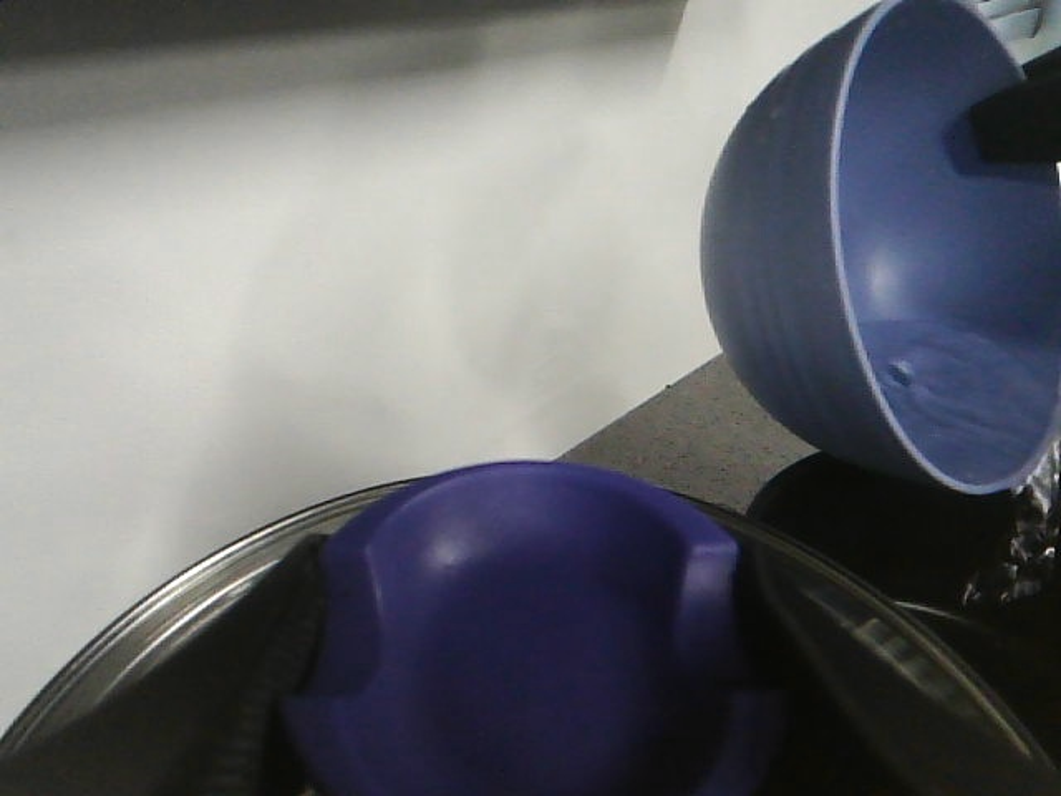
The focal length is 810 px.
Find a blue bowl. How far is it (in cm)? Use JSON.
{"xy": [532, 639], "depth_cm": 9.7}
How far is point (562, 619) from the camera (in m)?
0.099
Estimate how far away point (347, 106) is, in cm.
32.5
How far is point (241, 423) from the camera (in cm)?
34.7
